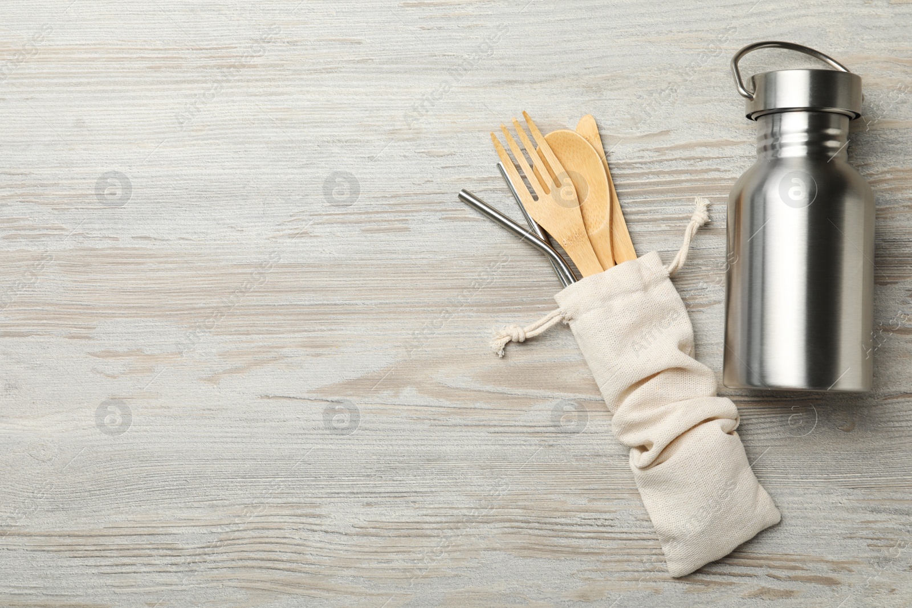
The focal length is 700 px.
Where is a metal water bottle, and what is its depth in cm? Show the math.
Pixel: (799, 238)
Opposite edges: (799, 388), (802, 47)
Size in the image = √((802 − 799)² + (388 − 47)²) = 341 px
Real size ≈ 17.8 cm
Distance = focal length × real size ÷ size in the image = 700 × 17.8 ÷ 341 = 36.5 cm
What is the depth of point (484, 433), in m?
0.417
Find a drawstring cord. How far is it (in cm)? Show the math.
Pixel: (558, 313)
Opposite edges: (495, 351), (708, 220)
Size in the image = √((708 − 495)² + (351 − 220)²) = 250 px
Real size ≈ 14.6 cm
Distance = focal length × real size ÷ size in the image = 700 × 14.6 ÷ 250 = 40.9 cm
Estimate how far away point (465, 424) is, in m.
0.418
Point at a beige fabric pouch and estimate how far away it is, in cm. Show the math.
Pixel: (665, 407)
Opposite edges: (607, 270), (725, 554)
Size in the image = √((725 − 607)² + (554 − 270)²) = 308 px
Real size ≈ 17.2 cm
Distance = focal length × real size ÷ size in the image = 700 × 17.2 ÷ 308 = 39.1 cm
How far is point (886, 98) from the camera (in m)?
0.406
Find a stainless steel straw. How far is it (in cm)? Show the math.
Pixel: (531, 221)
Opposite edges: (498, 162), (566, 285)
Size in the image = √((566 − 498)² + (285 − 162)²) = 141 px
Real size ≈ 8.2 cm
Distance = focal length × real size ÷ size in the image = 700 × 8.2 ÷ 141 = 40.7 cm
